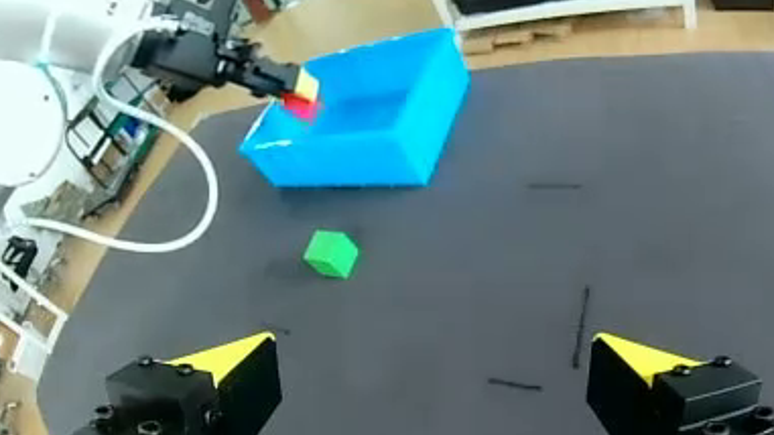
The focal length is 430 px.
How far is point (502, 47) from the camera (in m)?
1.91
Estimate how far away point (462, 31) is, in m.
1.98
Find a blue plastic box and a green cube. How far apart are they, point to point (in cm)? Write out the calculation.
Blue plastic box: at (393, 94), depth ≈ 52.9 cm
Green cube: at (330, 253), depth ≈ 35.4 cm
Gap across the image ≈ 17.8 cm
Depth gap = 52.9 − 35.4 = 17.5 cm
Distance = √(gap across the image² + depth gap²) = √(17.8² + 17.5²) = 25.0 cm
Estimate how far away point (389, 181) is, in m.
0.41
